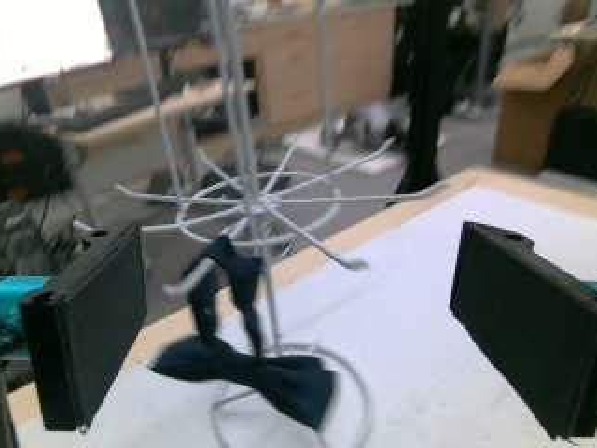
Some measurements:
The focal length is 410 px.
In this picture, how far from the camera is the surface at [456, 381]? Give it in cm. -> 37.4
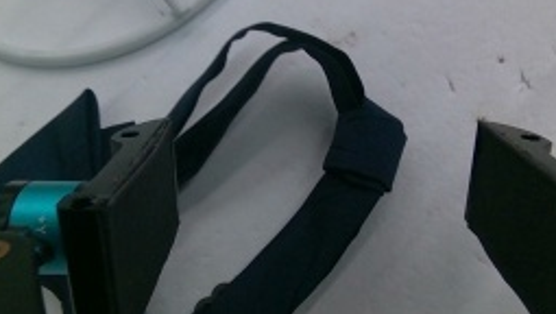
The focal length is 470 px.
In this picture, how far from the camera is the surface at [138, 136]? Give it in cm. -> 9.6
